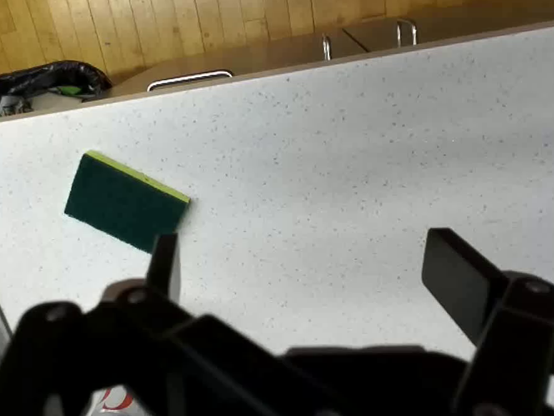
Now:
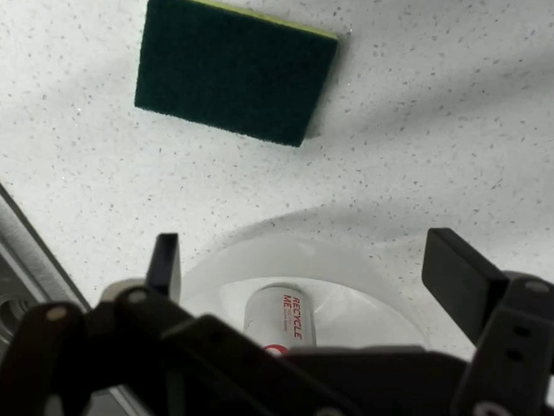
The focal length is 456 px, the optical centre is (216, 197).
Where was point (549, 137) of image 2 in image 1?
[312, 281]
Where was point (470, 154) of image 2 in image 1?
[267, 282]
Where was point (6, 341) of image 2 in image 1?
out of view
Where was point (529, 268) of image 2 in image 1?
hidden
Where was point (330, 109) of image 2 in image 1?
[185, 237]
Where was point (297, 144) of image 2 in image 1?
hidden
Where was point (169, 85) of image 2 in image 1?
[86, 205]
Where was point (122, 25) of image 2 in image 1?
[66, 164]
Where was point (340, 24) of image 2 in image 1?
[192, 192]
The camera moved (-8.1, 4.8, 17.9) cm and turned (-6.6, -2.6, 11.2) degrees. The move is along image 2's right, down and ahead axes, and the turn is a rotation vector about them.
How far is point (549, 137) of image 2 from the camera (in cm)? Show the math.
Same point in image 1: (312, 281)
Lens distortion: small
Without the rotation = (312, 281) rotated by (6.6, 2.6, -11.2) degrees = (342, 206)
Disparity in x = 342 − 549 = -207 px
Pixels from centre = 342 − 216 = 126 px
Depth = (focal length × move right − pixels from centre × move ahead) / disparity = (456 × (-8.1) − 126 × 17.9) / (-207) = (-3693.6 − 2255.4) / (-207) = -5949 / (-207) = 28.7 cm
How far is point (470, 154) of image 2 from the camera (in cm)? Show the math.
Same point in image 1: (267, 282)
Lens distortion: small
Without the rotation = (267, 282) rotated by (6.6, 2.6, -11.2) degrees = (298, 216)
Disparity in x = 298 − 470 = -172 px
Pixels from centre = 298 − 216 = 82 px
Depth = (focal length × move right − pixels from centre × move ahead) / disparity = (456 × (-8.1) − 82 × 17.9) / (-172) = (-3693.6 − 1467.8) / (-172) = -5161.4 / (-172) = 30.0 cm
